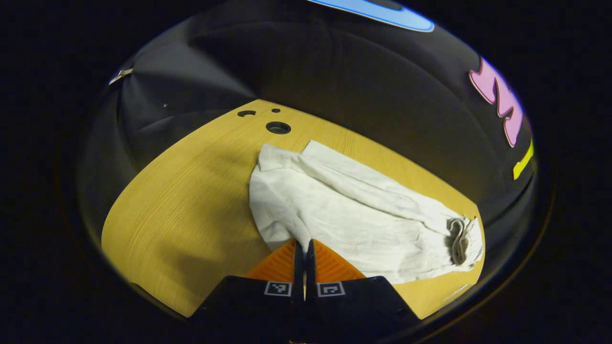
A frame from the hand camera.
[request] Out of pixel (338, 173) and pixel (369, 230), which one is the farther away?
[reply] Pixel (338, 173)
[request] Looking at this photo, what's the depth of pixel (238, 102)?
[reply] 36.6 centimeters
[request] How far does pixel (392, 209) lie from the point of view of this shot?
[reply] 20.8 centimeters
[request] At what distance from the camera does pixel (220, 77) appear?
[reply] 28.0 centimeters
[request] What's the range from the camera to pixel (258, 111)?
[reply] 33.5 centimeters
[request] How far does the camera sit from pixel (261, 239)?
[reply] 14.6 centimeters
